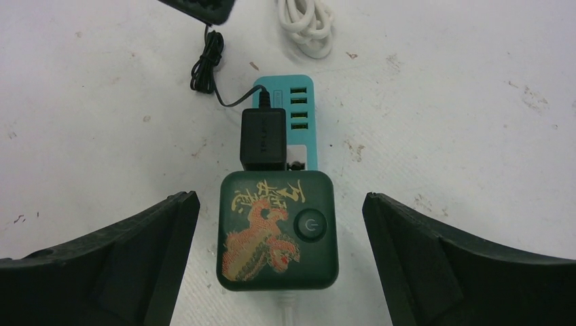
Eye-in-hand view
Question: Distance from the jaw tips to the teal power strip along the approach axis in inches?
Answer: 4.5 in

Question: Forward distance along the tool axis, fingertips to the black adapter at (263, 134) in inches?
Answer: 1.5 in

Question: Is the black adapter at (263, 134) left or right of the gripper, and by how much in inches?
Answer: 0.4 in to the left

